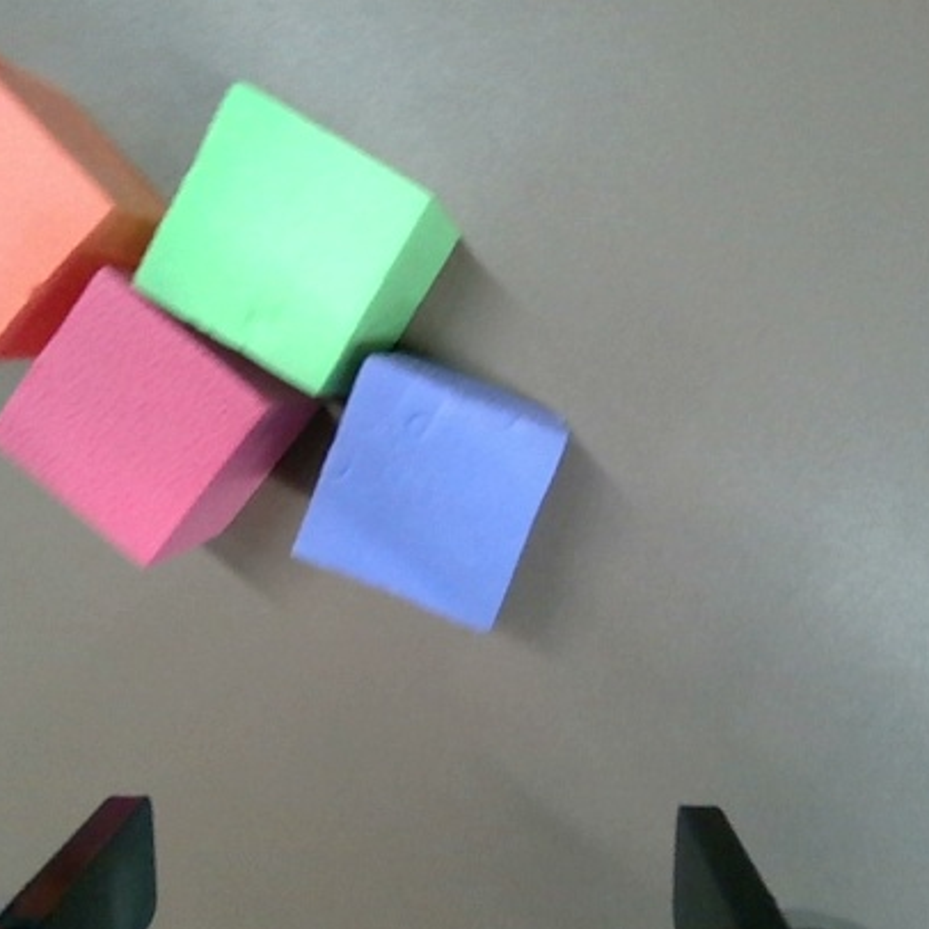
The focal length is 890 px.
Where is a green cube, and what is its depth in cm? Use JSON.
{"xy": [298, 252], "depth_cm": 23.3}
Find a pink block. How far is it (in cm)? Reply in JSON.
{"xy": [152, 431], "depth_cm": 24.5}
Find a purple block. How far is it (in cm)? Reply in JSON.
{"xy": [442, 461], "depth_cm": 24.1}
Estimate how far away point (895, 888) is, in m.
0.32
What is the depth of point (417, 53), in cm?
27.8
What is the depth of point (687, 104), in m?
0.27
